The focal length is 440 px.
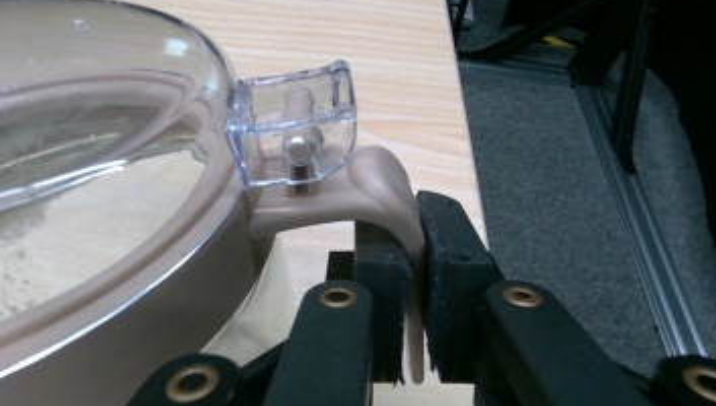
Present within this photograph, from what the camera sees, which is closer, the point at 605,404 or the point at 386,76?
the point at 605,404

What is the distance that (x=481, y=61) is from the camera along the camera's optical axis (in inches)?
50.36

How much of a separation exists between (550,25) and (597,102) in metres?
0.259

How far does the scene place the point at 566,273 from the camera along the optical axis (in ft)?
2.990

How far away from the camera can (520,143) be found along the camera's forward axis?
1.114 metres

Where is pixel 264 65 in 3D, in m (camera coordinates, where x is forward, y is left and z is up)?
(0.249, 0.053, 0.078)

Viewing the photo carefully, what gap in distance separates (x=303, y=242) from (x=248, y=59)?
0.126 m

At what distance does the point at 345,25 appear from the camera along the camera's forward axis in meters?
0.281

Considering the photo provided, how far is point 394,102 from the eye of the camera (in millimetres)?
241

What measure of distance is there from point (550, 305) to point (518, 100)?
1.252 m

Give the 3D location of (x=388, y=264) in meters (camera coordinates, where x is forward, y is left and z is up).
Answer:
(0.079, -0.005, -0.011)

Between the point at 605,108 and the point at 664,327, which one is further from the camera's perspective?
the point at 605,108

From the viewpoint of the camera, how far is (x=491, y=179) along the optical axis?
1.039m

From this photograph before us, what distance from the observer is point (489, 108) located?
3.880 feet

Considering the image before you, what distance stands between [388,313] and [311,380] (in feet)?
0.090

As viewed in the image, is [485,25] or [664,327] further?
[485,25]

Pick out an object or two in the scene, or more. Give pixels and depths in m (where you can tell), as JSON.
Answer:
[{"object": "metal rail", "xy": [635, 230], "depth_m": 0.990}, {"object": "clear lid", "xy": [65, 139]}, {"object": "clear plastic clasp", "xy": [293, 124]}]

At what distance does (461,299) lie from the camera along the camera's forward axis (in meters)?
0.077
